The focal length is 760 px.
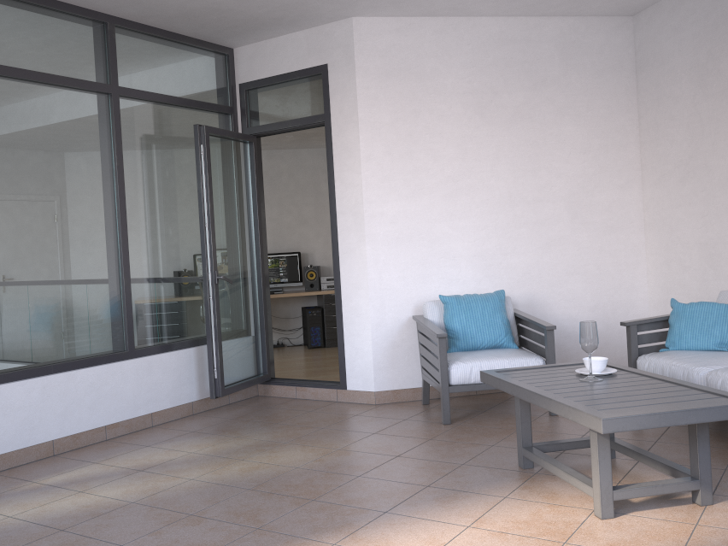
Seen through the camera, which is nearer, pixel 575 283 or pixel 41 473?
pixel 41 473

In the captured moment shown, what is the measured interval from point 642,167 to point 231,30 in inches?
134

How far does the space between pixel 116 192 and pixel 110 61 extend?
911 mm

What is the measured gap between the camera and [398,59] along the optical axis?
5.69 metres

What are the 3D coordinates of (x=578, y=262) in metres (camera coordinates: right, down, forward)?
(1.68, -0.08, 6.03)

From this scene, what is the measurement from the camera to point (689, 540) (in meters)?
2.92

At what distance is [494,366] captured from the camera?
16.4 ft

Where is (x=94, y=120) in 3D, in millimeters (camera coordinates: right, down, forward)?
(-1832, -1039, 5072)

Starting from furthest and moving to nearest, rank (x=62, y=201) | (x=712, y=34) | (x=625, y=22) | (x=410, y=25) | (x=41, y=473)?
(x=625, y=22) → (x=410, y=25) → (x=712, y=34) → (x=62, y=201) → (x=41, y=473)

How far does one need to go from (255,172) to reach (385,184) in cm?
115

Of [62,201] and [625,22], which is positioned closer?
[62,201]

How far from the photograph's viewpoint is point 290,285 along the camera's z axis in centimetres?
1021

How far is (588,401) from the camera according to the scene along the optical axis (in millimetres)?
3268

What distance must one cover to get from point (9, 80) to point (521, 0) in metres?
3.53

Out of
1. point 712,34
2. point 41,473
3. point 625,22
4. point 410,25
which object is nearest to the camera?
point 41,473

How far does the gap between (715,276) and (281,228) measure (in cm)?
618

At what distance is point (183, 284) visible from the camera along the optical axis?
5723mm

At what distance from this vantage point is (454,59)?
5.78 metres

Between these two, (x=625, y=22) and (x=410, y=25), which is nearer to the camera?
(x=410, y=25)

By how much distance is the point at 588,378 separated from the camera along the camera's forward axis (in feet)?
12.2

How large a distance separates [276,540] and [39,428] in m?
2.21

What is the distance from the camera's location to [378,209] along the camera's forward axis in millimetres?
5674

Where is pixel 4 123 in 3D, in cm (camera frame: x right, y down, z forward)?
(-218, -91, 452)
